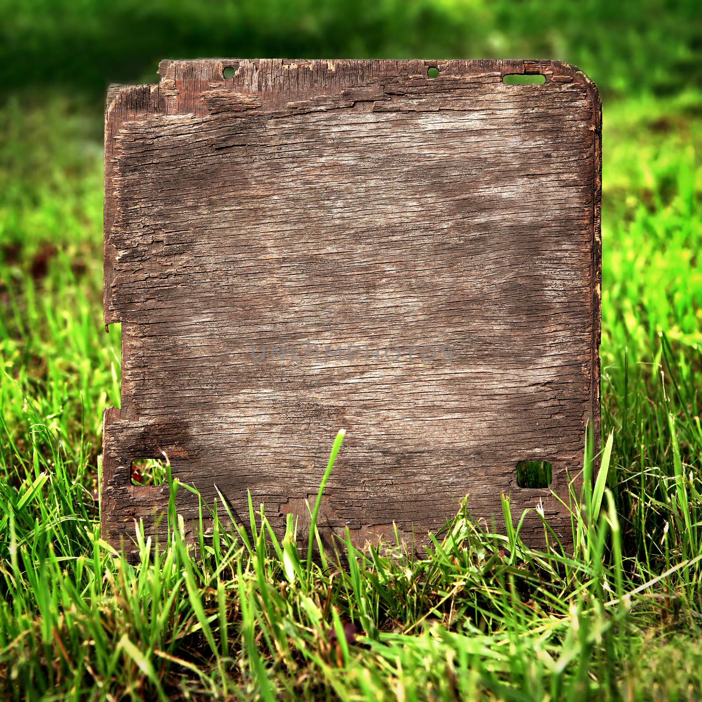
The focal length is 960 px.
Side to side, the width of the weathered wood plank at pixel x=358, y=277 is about 39.5 cm.
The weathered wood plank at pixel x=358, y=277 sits 76.5 cm from the camera.
